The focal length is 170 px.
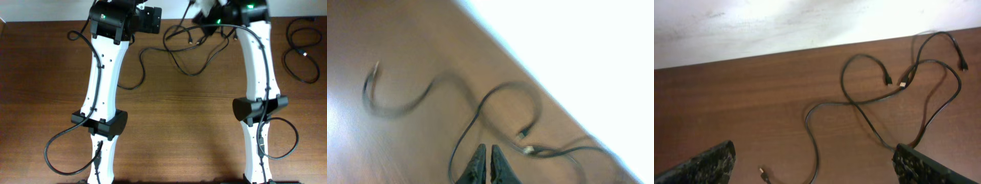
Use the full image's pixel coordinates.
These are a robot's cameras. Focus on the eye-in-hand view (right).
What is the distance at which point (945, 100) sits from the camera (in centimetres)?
42.6

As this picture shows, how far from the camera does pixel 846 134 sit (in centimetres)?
41.6

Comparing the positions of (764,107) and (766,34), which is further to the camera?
(764,107)

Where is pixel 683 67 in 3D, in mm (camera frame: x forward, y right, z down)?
(499, -409, -75)

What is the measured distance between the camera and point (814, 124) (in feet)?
1.404

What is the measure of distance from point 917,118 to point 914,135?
42 millimetres

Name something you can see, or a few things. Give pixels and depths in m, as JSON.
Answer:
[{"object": "pale wall", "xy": [782, 20], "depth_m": 0.374}]

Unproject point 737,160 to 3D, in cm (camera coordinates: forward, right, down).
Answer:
(41.3, -20.0, 17.0)

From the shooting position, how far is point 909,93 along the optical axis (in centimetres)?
43.6

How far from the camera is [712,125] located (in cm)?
44.1

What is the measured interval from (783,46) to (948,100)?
18.11 inches

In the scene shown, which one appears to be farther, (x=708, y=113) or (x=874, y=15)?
(x=708, y=113)

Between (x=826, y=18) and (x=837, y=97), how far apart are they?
0.198 metres

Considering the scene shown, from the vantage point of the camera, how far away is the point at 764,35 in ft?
1.364

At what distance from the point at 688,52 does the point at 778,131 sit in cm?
32.1

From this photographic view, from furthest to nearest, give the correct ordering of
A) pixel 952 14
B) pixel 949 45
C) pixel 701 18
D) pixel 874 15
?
pixel 949 45 → pixel 952 14 → pixel 874 15 → pixel 701 18

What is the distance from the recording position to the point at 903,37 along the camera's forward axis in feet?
1.594

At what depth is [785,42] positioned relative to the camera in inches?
17.77
